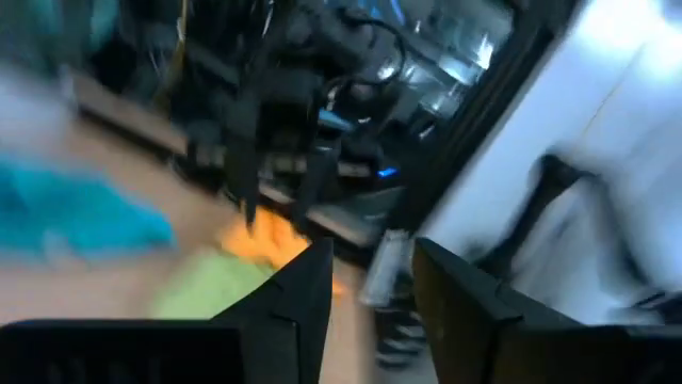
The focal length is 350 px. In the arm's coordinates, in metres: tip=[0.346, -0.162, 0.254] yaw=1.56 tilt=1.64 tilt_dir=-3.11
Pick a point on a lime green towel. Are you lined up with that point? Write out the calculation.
Lime green towel: pixel (218, 278)
Spot straight below the gripper: below the picture
Offset right in the picture ≈ -0.067 m
Offset up in the picture ≈ 0.276 m
Picture right, in the arm's axes = (cos(yaw), sin(yaw)) = (cos(1.56), sin(1.56)) = (0.011, 1.000)
Picture up, in the arm's axes = (-sin(yaw), cos(yaw)) = (-1.000, 0.011)
Move = offset right × picture right + offset up × picture up = -0.067 × (0.011, 1.000) + 0.276 × (-1.000, 0.011) = (-0.277, -0.064) m
New position = tip + move = (0.346, -0.162) + (-0.277, -0.064) = (0.069, -0.226) m
Length of the move = √((-0.277)² + (-0.064)²) = 0.284 m
Lined up (within 0.02 m)? 0.284 ≥ 0.02, so no
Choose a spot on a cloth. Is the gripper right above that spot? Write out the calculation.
Cloth: pixel (62, 204)
Spot straight below the gripper: below the picture
Offset right in the picture ≈ -0.266 m
Offset up in the picture ≈ 0.277 m
Picture right, in the arm's axes = (cos(yaw), sin(yaw)) = (cos(1.56), sin(1.56)) = (0.011, 1.000)
Picture up, in the arm's axes = (-sin(yaw), cos(yaw)) = (-1.000, 0.011)
Move = offset right × picture right + offset up × picture up = -0.266 × (0.011, 1.000) + 0.277 × (-1.000, 0.011) = (-0.280, -0.263) m
New position = tip + move = (0.346, -0.162) + (-0.280, -0.263) = (0.066, -0.425) m
Length of the move = √((-0.280)² + (-0.263)²) = 0.384 m
Lined up (within 0.02 m)? 0.384 ≥ 0.02, so no
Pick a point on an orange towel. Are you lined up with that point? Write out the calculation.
Orange towel: pixel (273, 244)
Spot straight below the gripper: below the picture
Offset right in the picture ≈ -0.027 m
Offset up in the picture ≈ 0.385 m
Picture right, in the arm's axes = (cos(yaw), sin(yaw)) = (cos(1.56), sin(1.56)) = (0.011, 1.000)
Picture up, in the arm's axes = (-sin(yaw), cos(yaw)) = (-1.000, 0.011)
Move = offset right × picture right + offset up × picture up = -0.027 × (0.011, 1.000) + 0.385 × (-1.000, 0.011) = (-0.385, -0.023) m
New position = tip + move = (0.346, -0.162) + (-0.385, -0.023) = (-0.039, -0.185) m
Length of the move = √((-0.385)² + (-0.023)²) = 0.386 m
Lined up (within 0.02 m)? 0.386 ≥ 0.02, so no
